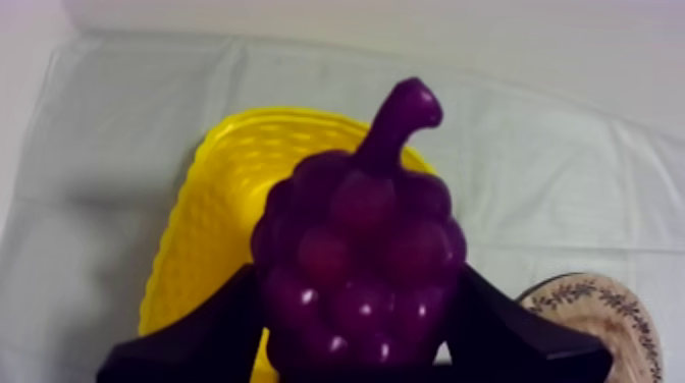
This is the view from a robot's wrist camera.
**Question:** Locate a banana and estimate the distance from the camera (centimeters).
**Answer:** No banana in view.

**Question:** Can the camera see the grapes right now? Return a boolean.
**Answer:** True

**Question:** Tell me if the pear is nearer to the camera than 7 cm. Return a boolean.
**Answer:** Pear not found.

